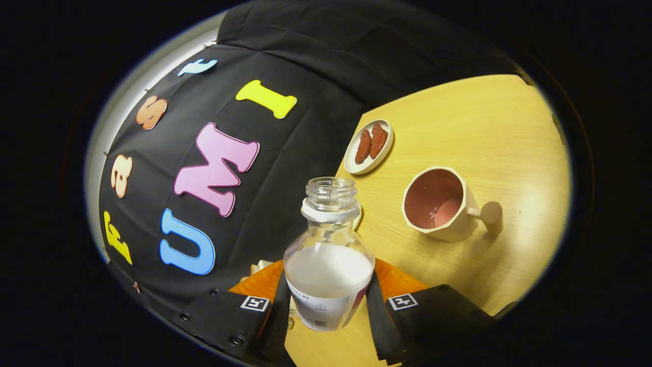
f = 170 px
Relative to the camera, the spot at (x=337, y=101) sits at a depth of 0.774 meters.
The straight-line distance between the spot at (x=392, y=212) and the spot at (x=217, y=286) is 0.797 meters.
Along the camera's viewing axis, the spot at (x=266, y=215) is 0.615 meters out.
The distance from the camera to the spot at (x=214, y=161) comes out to 0.533 meters.
